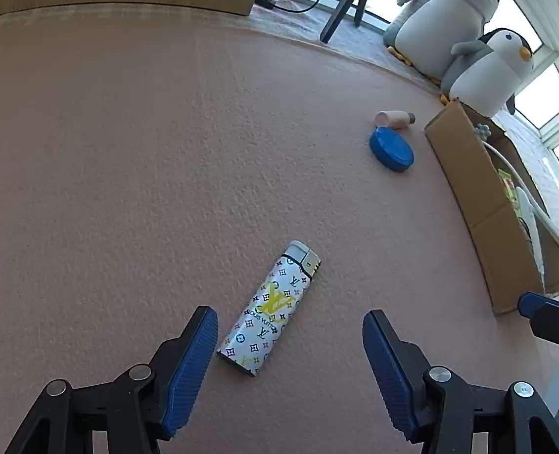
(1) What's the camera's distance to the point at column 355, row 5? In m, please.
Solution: 0.488
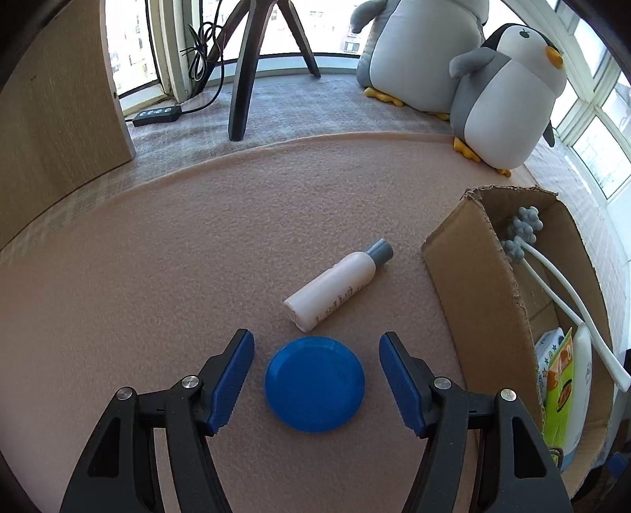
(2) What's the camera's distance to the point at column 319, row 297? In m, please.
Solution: 0.120
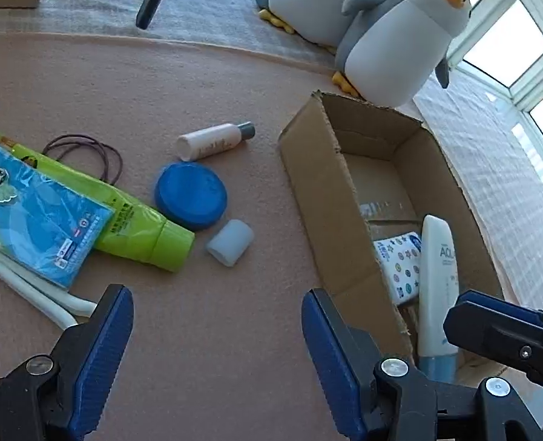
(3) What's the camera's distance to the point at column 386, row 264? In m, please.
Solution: 0.280
